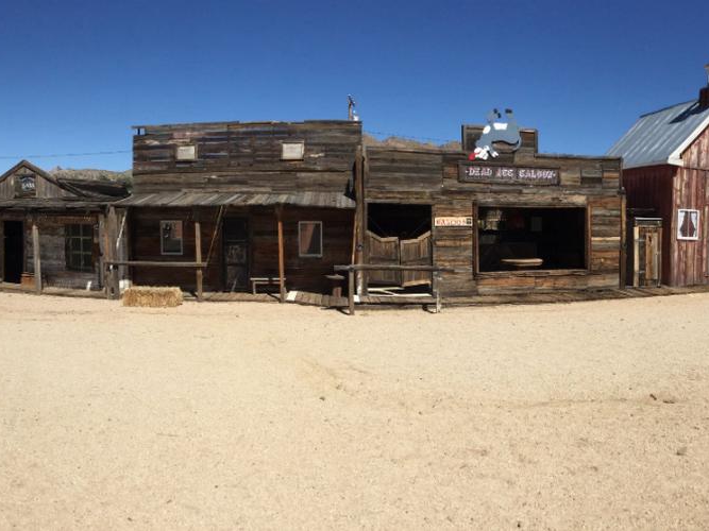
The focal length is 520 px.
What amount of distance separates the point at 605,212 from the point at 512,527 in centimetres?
1395

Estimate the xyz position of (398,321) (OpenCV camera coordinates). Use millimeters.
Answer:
(959, 1224, 11413)

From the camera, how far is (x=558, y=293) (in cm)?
1486

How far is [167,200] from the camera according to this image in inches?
579

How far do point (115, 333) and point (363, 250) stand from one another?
647 cm

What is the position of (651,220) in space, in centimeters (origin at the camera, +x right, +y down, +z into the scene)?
(948, -145, 1647)

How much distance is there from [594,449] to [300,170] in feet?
40.4

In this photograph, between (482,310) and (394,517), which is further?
(482,310)

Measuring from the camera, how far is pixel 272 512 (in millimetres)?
3623

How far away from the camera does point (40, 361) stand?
753 centimetres

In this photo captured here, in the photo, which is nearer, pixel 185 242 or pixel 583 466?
pixel 583 466

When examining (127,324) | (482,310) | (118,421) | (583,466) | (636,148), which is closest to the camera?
(583,466)

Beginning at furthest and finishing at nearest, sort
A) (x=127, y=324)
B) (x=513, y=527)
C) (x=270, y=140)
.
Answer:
(x=270, y=140) > (x=127, y=324) > (x=513, y=527)

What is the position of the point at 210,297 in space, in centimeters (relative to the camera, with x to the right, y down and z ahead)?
(-381, 86, 1393)

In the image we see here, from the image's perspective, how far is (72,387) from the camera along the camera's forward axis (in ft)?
20.7

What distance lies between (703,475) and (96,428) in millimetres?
5353

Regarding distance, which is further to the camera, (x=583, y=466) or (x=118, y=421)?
(x=118, y=421)

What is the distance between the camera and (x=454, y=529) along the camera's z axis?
11.3ft

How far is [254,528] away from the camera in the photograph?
11.3ft

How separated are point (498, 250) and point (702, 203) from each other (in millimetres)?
6839

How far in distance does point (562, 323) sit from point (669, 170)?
9.11 m

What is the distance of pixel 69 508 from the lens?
3651 mm

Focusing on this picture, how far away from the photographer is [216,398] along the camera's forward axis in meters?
5.98
